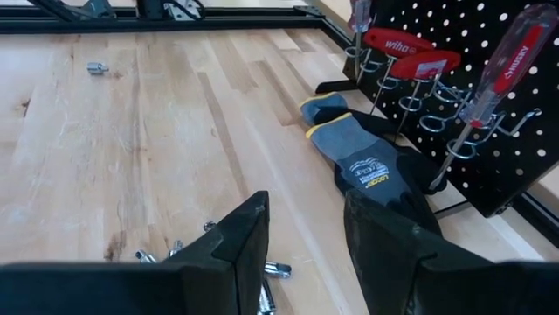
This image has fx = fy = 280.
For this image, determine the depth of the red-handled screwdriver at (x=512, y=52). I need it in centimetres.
approx. 20.0 cm
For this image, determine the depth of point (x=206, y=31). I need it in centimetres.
approx. 58.2 cm
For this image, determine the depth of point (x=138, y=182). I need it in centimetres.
approx. 30.1 cm
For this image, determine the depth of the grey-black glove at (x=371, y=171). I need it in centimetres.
approx. 32.8 cm
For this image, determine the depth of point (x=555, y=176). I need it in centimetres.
approx. 41.4 cm
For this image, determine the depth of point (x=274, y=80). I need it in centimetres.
approx. 48.3 cm
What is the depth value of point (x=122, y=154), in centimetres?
approx. 32.6 cm
